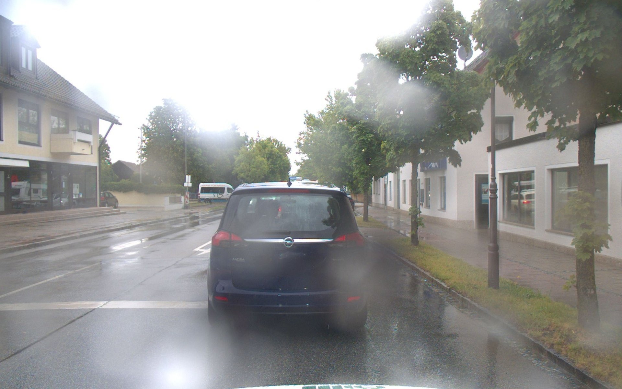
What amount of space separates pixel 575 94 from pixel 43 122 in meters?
29.4

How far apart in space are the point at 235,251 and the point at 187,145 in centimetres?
5033

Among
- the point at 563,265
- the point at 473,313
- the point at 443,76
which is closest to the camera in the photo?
the point at 473,313

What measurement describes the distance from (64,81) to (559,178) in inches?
1333

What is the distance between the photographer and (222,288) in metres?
5.23

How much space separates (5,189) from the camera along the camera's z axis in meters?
25.2

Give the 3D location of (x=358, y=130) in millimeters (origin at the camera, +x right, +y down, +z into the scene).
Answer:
(2088, -2812, 25574)

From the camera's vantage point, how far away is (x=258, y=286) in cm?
531

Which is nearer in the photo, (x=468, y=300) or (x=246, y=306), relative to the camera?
(x=246, y=306)

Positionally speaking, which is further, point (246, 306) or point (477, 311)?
point (477, 311)

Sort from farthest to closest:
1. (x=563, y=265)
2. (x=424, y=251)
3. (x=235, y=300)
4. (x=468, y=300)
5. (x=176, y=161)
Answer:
(x=176, y=161) > (x=424, y=251) > (x=563, y=265) > (x=468, y=300) > (x=235, y=300)

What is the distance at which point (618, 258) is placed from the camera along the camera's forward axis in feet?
34.8

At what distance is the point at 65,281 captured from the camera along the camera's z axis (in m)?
9.34

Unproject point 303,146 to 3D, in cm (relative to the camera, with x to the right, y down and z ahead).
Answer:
(-124, -424, 5179)

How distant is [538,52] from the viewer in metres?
5.05

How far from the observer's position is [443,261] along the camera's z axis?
11336 millimetres

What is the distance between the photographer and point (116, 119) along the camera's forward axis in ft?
120

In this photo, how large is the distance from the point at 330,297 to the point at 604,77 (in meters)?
3.22

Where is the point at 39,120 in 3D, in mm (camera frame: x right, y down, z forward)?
(-15133, -3689, 28567)

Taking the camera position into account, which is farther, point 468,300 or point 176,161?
point 176,161

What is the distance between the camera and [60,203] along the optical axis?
3589cm

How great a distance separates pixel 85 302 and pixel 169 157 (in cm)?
4694

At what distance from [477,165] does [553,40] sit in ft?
61.4
